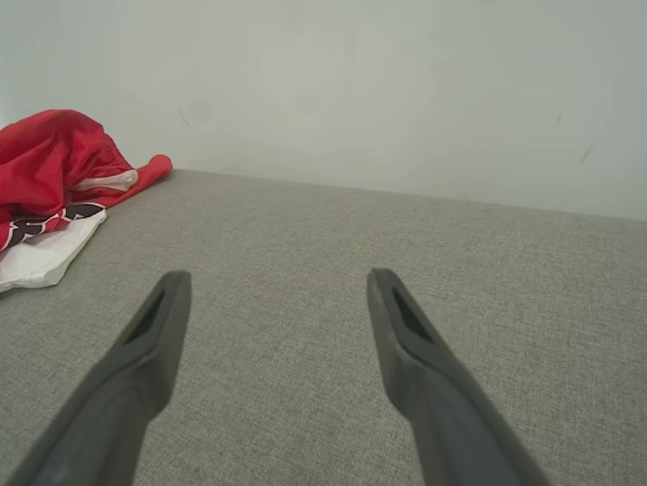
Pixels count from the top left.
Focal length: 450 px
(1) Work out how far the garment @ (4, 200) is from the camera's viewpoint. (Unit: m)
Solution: 0.365 metres
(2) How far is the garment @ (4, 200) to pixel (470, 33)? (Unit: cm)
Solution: 47.6 centimetres
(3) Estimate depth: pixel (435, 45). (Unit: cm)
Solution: 48.4 centimetres
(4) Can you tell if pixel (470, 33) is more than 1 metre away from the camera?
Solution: No
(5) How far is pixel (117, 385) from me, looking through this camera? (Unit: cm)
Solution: 7.4 centimetres
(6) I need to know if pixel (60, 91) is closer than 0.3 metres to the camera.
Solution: No
